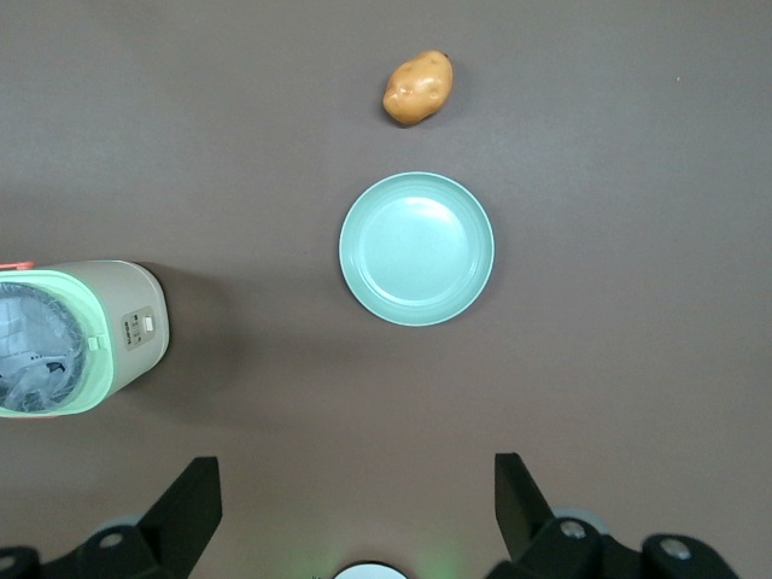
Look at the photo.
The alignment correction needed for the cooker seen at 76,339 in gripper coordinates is 32 cm left and 4 cm down.
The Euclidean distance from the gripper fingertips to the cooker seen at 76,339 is 45 cm.
